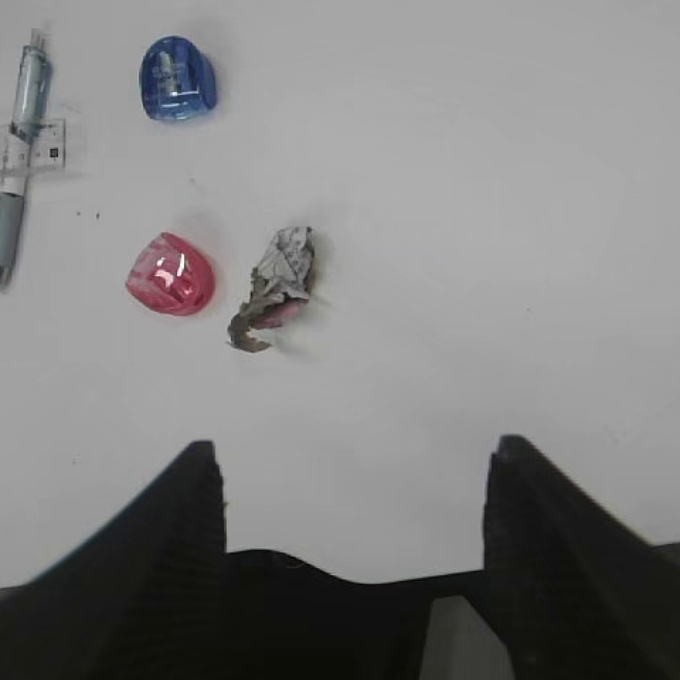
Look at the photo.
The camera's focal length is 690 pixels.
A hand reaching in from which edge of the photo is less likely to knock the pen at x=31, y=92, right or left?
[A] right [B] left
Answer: [A]
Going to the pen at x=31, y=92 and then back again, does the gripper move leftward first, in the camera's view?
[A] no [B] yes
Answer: [B]
